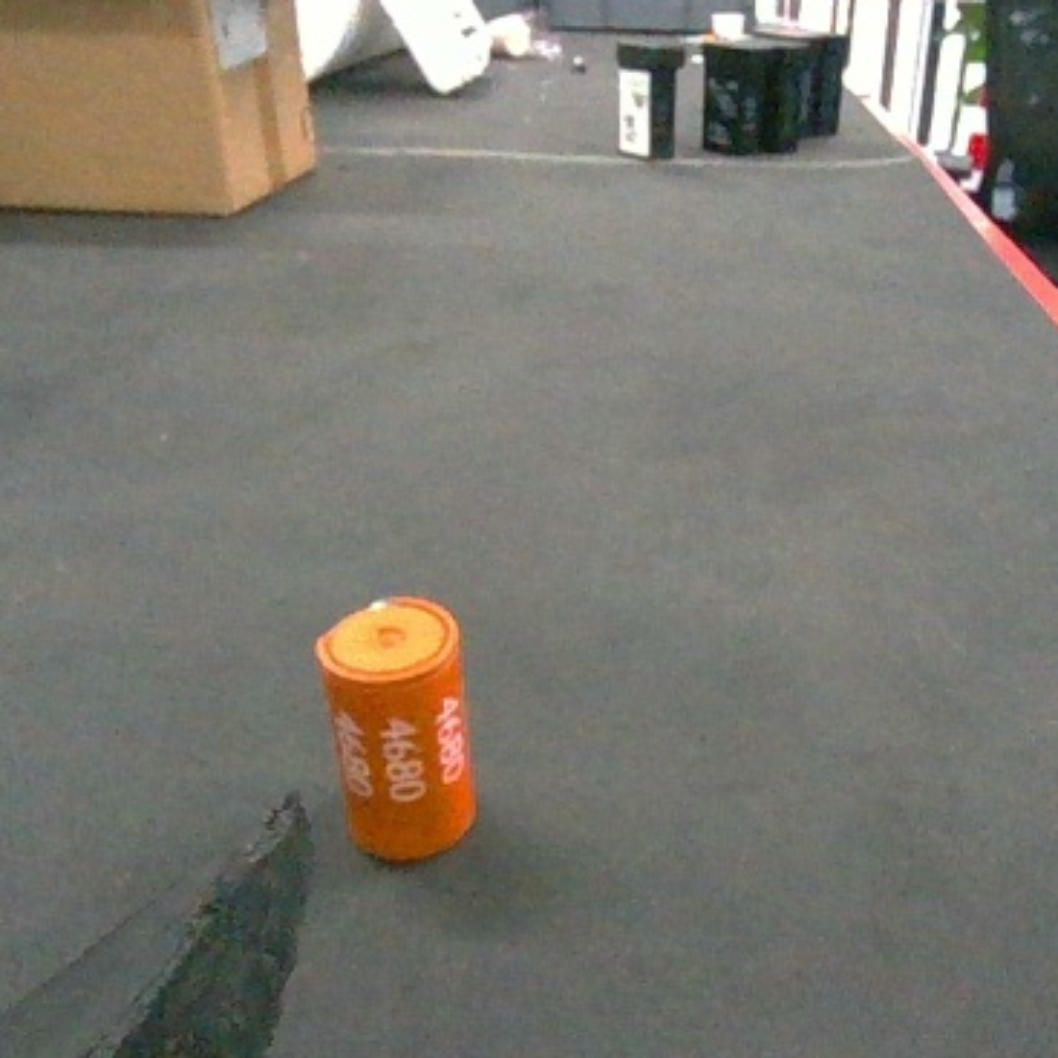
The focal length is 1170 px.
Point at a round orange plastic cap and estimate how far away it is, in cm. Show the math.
Pixel: (387, 641)
Edges: (321, 641), (454, 641)
Apparent size = 454 - 321 = 133 px
Physical size ≈ 4.2 cm
Depth = focal length × physical size / apparent size = 1170 × 4.2 / 133 = 36.9 cm
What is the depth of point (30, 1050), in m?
0.072
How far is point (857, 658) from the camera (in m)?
0.518
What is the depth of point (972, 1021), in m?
0.351
